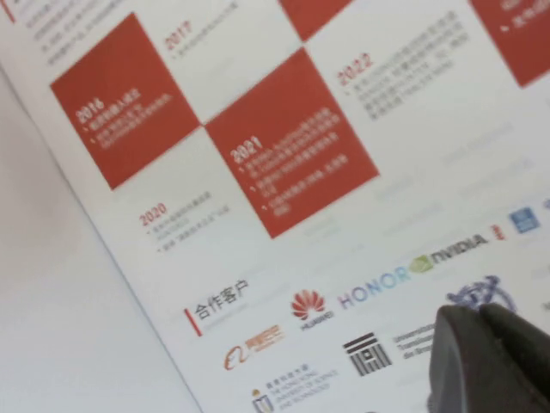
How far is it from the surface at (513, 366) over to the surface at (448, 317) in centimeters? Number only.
2.0
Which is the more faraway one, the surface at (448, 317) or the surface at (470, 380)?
surface at (448, 317)
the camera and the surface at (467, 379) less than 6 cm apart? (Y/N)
N
